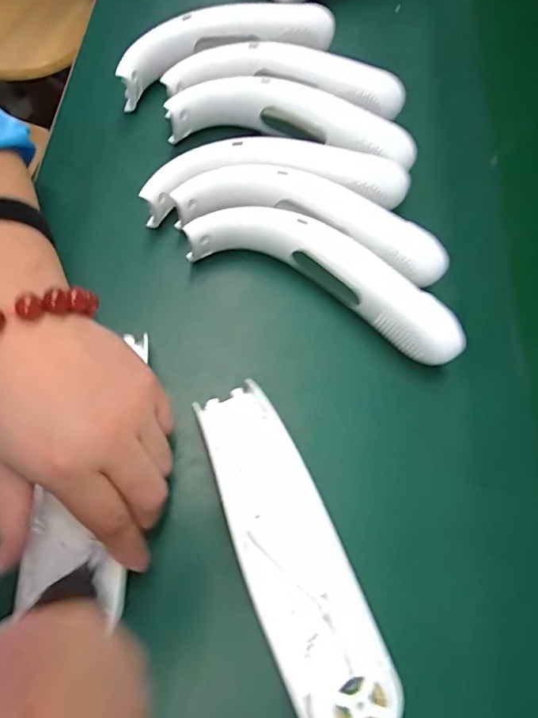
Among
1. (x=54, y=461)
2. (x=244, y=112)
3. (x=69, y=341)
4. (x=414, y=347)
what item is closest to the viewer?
(x=54, y=461)

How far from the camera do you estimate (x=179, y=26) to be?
0.396m

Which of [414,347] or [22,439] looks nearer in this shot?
[22,439]

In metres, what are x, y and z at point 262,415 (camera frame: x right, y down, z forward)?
(-0.005, 0.033, 0.311)

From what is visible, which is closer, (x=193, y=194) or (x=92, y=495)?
(x=92, y=495)

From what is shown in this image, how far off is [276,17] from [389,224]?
222 mm

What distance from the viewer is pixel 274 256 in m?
0.373

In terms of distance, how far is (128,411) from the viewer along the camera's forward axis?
0.250m

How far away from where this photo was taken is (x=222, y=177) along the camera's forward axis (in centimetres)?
35.3

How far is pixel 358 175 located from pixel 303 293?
96mm

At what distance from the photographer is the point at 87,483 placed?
0.235 metres

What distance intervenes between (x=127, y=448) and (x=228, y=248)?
0.611 feet

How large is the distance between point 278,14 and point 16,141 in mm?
258

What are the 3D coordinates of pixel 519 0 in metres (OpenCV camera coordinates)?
(0.281, -0.403, 0.538)

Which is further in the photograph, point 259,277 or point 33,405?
point 259,277

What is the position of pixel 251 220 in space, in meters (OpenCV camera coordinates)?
(-0.013, -0.099, 0.343)

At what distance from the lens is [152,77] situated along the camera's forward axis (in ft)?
1.334

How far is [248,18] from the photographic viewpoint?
1.310 ft

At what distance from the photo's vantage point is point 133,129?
41.4 cm

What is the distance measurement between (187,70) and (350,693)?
1.438ft

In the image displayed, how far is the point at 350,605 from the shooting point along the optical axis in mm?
282

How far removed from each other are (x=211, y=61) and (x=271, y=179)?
5.46 inches

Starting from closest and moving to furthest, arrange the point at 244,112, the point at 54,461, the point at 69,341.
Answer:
the point at 54,461 → the point at 69,341 → the point at 244,112
